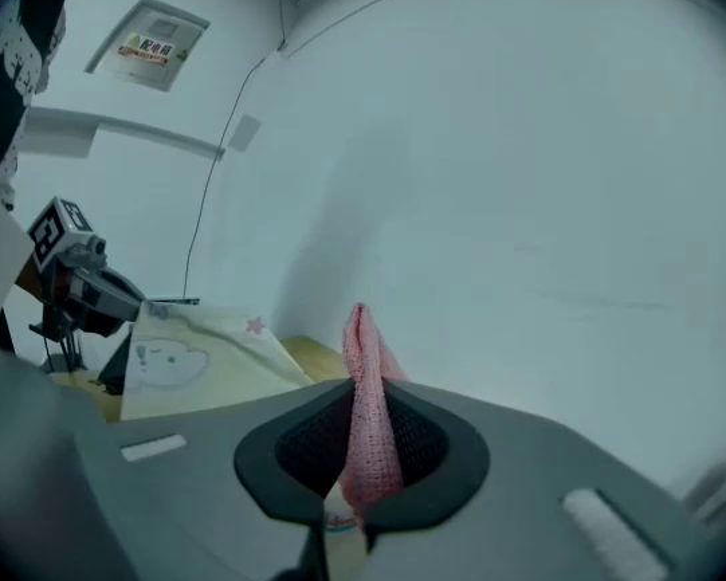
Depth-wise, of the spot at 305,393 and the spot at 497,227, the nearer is the spot at 305,393.
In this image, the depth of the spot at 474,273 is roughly thirty-two centimetres.
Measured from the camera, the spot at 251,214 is seventy-six centimetres away.
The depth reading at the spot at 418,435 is seven centimetres.
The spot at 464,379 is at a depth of thirty-two centimetres.
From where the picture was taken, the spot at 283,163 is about sixty-five centimetres away.
